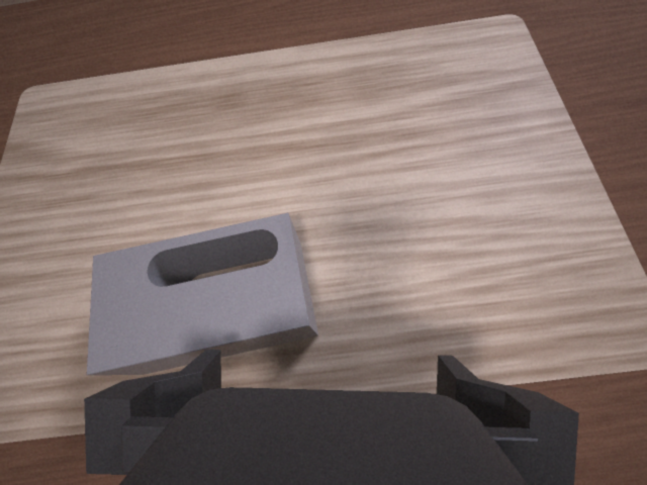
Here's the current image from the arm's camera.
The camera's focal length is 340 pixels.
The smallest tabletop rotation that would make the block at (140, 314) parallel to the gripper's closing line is 13°.
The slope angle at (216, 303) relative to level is 0°.
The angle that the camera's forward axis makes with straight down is 22°.
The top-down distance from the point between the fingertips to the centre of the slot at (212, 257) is 10 cm.
